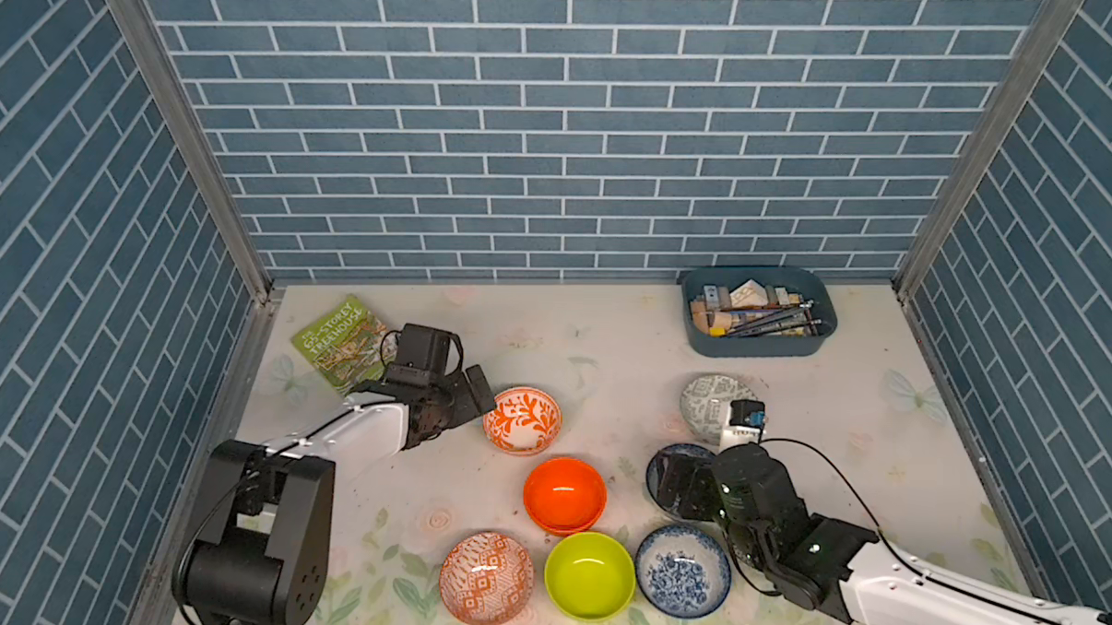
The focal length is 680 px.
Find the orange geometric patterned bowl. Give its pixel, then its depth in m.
(487, 580), 0.879 m
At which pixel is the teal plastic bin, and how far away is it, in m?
(733, 312), 1.163 m
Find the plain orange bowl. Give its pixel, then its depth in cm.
(564, 496), 93.1 cm
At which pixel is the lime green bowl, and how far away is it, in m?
(589, 575), 0.884 m
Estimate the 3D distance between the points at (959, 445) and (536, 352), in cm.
67.2
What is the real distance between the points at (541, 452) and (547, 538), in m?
0.12
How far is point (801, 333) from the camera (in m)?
1.14
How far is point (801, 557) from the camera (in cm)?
62.6
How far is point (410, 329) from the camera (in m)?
0.78
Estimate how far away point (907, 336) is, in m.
1.18
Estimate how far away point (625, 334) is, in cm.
116.2
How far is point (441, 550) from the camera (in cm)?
91.5
